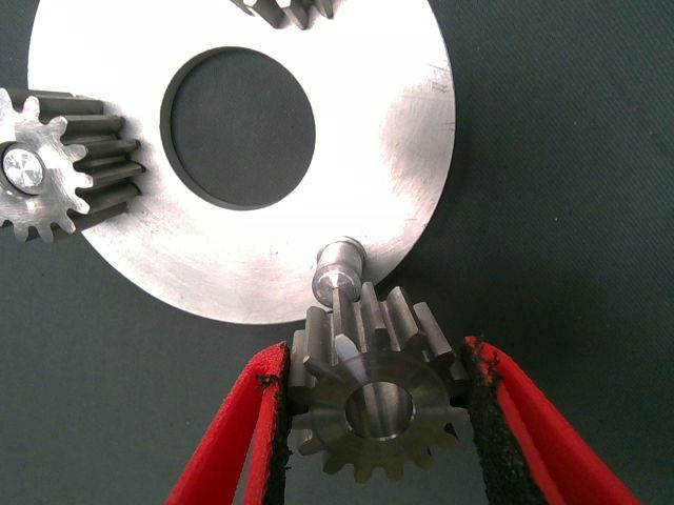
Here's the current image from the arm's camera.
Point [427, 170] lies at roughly 130 mm from the camera.
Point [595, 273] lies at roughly 144 mm from the camera.
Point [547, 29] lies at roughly 123 mm from the camera.
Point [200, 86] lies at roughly 131 mm from the camera.
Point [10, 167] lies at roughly 109 mm from the camera.
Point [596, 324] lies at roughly 149 mm from the camera.
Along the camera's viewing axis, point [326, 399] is 84 mm out.
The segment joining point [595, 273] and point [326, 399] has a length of 114 mm.
